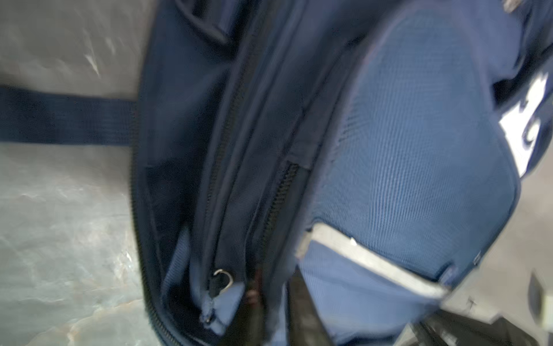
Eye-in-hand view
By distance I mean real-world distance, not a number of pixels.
| the point at (218,334) ↔ the point at (47,67) distance | 15.2 centimeters. |
| camera depth of the point at (108,135) | 10.6 centimeters. |
| camera range to the point at (382,127) | 8.4 centimeters. |
| lens-to-point at (366,267) distance | 12.0 centimeters. |
| camera range to the point at (47,67) | 9.2 centimeters. |
| depth at the point at (218,334) | 10.5 centimeters. |
